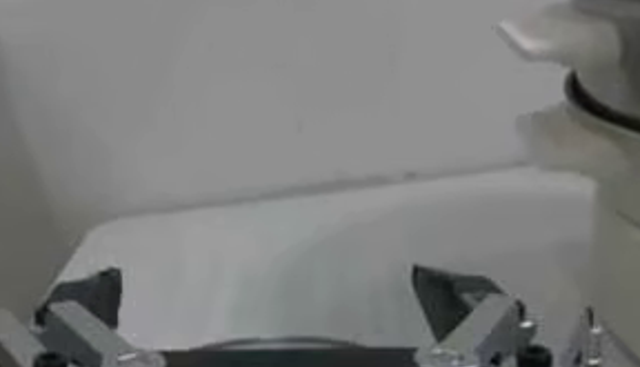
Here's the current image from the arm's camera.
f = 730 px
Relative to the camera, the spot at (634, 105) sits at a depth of 0.378 m.
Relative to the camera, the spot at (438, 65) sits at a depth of 0.712 m.
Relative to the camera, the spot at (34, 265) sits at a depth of 0.781 m.
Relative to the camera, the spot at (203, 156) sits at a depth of 0.741 m.
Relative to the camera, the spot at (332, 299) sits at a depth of 0.554 m.
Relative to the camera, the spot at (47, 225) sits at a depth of 0.765 m.
